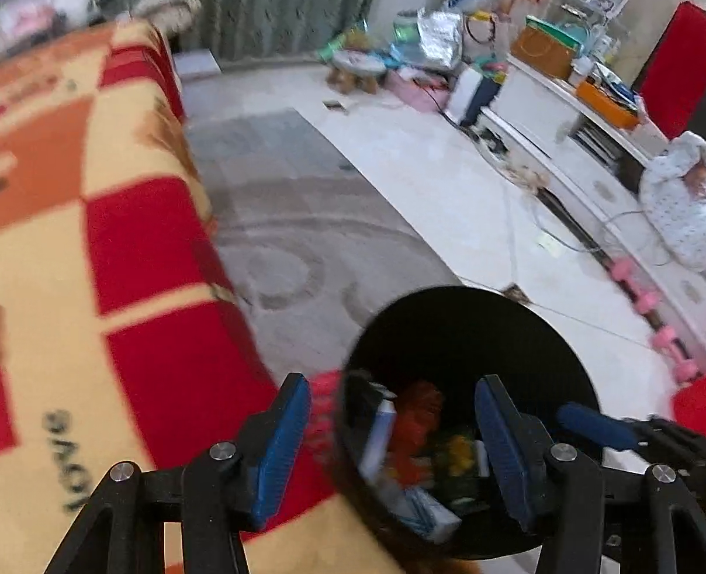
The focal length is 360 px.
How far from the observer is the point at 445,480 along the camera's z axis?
303 mm

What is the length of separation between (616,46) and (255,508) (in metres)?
2.008

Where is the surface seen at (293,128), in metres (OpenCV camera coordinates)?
(-0.236, -0.599, 1.270)

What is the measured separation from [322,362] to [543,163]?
4.109 ft

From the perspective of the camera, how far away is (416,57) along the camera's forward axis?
5.267 feet

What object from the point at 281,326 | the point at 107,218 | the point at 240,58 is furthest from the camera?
the point at 240,58

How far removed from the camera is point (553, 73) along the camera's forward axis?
1.123 m

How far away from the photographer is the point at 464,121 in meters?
1.587

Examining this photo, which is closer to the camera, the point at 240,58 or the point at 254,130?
the point at 254,130

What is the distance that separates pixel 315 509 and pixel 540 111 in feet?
5.308

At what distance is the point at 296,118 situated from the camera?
133.0 centimetres

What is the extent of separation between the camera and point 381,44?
67.91 inches

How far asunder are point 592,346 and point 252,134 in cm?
135.0

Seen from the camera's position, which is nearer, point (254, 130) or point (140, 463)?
point (140, 463)

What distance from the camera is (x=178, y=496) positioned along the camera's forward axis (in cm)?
6.4

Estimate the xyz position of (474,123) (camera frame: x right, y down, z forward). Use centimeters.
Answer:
(58.1, -81.7, 158.4)

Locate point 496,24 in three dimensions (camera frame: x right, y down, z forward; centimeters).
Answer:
(68.0, -134.6, 136.6)

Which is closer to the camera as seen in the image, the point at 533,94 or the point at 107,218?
the point at 107,218

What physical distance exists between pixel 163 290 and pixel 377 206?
926 mm

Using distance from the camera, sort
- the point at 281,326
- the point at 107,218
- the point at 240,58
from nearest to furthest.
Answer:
the point at 107,218 → the point at 281,326 → the point at 240,58

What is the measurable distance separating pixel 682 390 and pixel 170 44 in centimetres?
270.3

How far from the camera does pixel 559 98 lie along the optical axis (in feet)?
3.771

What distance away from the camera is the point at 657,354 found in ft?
3.163
